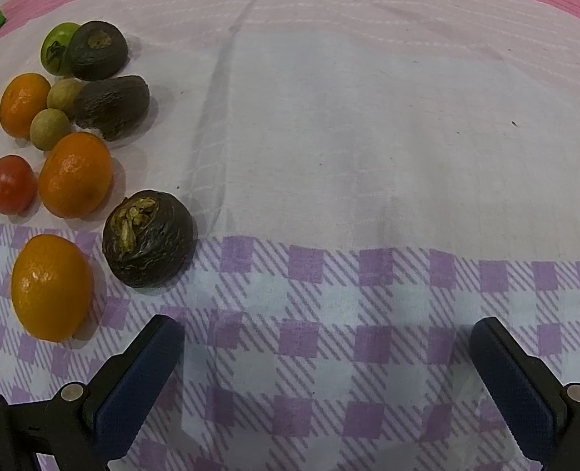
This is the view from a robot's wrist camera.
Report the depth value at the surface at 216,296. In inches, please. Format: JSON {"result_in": 4.6}
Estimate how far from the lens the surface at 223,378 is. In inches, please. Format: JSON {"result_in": 4.2}
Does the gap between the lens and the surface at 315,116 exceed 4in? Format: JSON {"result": true}
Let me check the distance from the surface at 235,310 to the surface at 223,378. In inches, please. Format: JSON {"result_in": 1.0}
